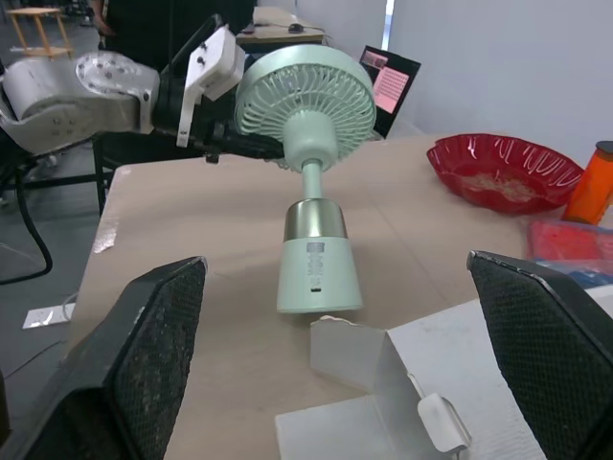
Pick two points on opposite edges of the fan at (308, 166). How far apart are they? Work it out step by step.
Real span: about 23.1 cm
Opposite edges: (300, 45), (318, 311)
Apparent span = sqrt((318 - 300)^2 + (311 - 45)^2) = 267 px
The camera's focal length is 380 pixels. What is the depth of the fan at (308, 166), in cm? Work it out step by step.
Distance = focal length * real span / apparent span = 380 * 23.1 / 267 = 32.9 cm
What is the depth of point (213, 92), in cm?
31.8
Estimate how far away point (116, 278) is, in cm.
42.7
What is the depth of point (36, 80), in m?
0.277
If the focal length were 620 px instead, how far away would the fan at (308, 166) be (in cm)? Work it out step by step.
Distance = focal length * real span / apparent span = 620 * 23.1 / 267 = 53.6 cm
